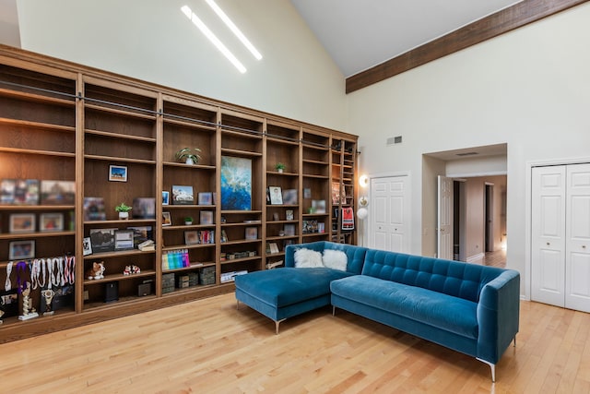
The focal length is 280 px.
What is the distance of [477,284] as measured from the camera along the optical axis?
2875 millimetres

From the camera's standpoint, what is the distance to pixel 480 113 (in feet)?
15.5

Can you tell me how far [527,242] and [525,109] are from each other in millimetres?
1998

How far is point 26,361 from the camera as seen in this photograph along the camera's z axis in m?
2.53

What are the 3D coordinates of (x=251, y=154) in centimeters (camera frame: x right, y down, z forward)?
(-76, -73, 487)

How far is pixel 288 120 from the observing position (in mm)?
5320

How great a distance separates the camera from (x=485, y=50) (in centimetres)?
466

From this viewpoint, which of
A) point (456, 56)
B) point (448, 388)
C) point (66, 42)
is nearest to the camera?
point (448, 388)

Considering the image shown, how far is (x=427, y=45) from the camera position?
17.5 ft

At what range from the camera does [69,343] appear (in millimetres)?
2844

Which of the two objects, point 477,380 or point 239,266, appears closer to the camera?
point 477,380

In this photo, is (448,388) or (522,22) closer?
(448,388)

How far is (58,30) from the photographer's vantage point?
330 cm

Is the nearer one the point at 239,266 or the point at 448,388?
the point at 448,388

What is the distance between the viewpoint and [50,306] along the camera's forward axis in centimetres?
318

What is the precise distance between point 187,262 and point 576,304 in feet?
17.7

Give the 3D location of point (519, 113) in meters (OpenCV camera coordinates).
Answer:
(3.45, -1.27, 4.32)

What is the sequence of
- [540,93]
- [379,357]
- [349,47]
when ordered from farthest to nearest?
[349,47]
[540,93]
[379,357]

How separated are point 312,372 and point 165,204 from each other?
2.89m

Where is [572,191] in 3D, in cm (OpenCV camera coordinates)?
(375, -7, 382)

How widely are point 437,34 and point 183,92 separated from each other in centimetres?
459

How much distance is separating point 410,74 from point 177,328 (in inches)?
232

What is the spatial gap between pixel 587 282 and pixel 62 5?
24.3ft
